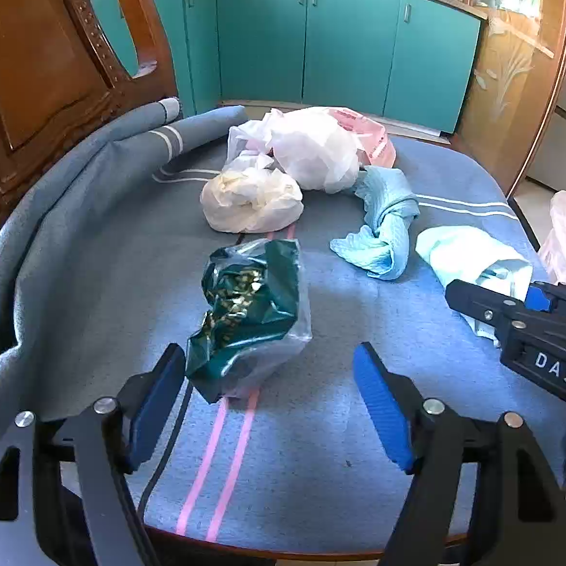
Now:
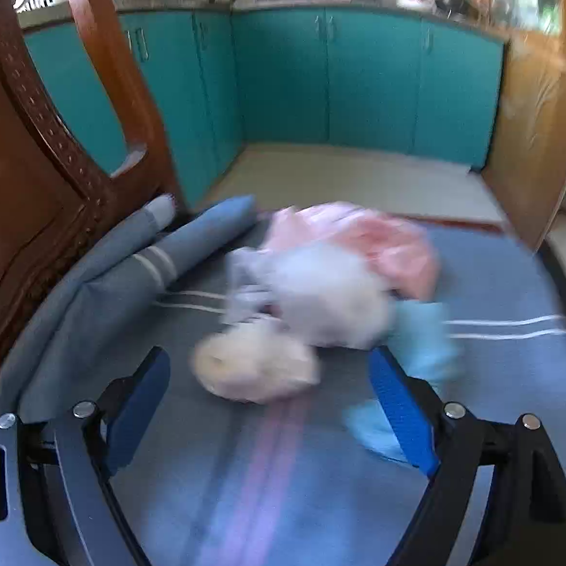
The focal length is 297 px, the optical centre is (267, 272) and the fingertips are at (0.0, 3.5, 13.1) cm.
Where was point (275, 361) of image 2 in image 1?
[271, 184]
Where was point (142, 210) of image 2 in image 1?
[156, 103]
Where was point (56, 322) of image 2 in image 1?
[84, 165]
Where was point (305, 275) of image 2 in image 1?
[295, 127]
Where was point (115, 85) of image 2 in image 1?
[135, 12]
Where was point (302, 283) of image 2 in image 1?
[293, 130]
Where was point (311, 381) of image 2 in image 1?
[299, 206]
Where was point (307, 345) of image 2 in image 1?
[295, 180]
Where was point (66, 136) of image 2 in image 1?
[102, 39]
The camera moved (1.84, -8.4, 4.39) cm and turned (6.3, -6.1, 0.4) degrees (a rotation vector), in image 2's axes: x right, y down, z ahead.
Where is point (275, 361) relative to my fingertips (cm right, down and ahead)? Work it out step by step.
In image 1: (271, 184)
Lens distortion: small
Without the rotation = (271, 184) rotated by (-6.3, 6.1, -0.4) degrees = (302, 218)
Shift in y = 218 - 361 = -143 px
Pixels from centre = 218 - 272 = -54 px
Depth = (focal length * move down - pixels from centre * move ahead) / shift = (297 * (-8.4) - (-54) * 4.39) / (-143) = (-2494.8 - (-237.06)) / (-143) = -2257.74 / (-143) = 15.8 cm
Right of the camera ≈ 0.4 cm
Down from the camera ≈ 4.9 cm
From the fingertips = (right, down, depth) - fingertips = (0.4, 4.9, 15.8) - (0.0, 3.5, 13.1) = (0.4, 1.4, 2.7) cm
Between the fingers? no
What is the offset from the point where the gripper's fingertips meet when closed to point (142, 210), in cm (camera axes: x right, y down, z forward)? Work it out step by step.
In image 1: (156, 103)
Lens distortion: too large to triangulate
Estimated depth ≈ 21.5 cm
Right of the camera ≈ -9.8 cm
Down from the camera ≈ -4.8 cm
From the fingertips = (right, down, depth) - fingertips = (-9.8, -4.8, 21.5) - (0.0, 3.5, 13.1) = (-9.8, -8.3, 8.4) cm
Between the fingers? no
